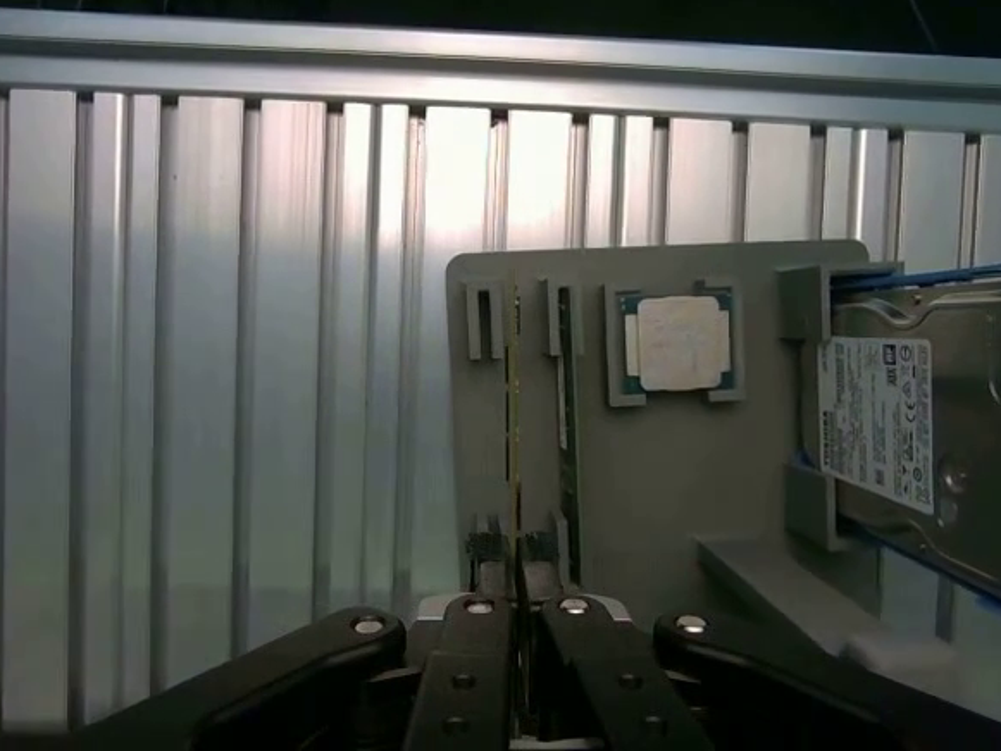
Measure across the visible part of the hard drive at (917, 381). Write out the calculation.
True size ≈ 10.2 cm
Opposite edges: (917, 281), (917, 557)
Apparent size = 557 - 281 = 276 px
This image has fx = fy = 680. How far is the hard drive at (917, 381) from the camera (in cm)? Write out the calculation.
Distance = focal length · true size / apparent size = 680 · 10.2 / 276 = 25.1 cm
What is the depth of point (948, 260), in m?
0.34
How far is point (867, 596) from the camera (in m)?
0.33
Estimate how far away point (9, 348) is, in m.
0.33
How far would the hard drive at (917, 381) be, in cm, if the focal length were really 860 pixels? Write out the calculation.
Distance = focal length · true size / apparent size = 860 · 10.2 / 276 = 31.8 cm
